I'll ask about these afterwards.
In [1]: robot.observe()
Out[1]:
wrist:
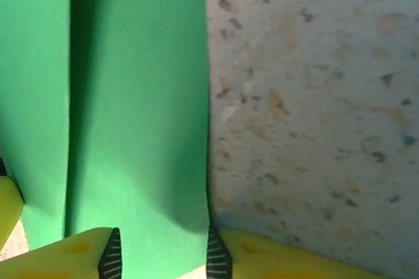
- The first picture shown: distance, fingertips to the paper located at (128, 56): 0.045m
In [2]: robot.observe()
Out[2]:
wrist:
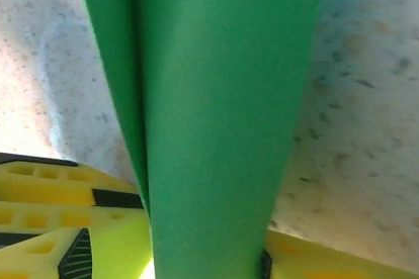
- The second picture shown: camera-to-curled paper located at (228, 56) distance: 0.061m
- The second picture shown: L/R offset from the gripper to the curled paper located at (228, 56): Right by 0.009m
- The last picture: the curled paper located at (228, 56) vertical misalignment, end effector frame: Up by 0.051m
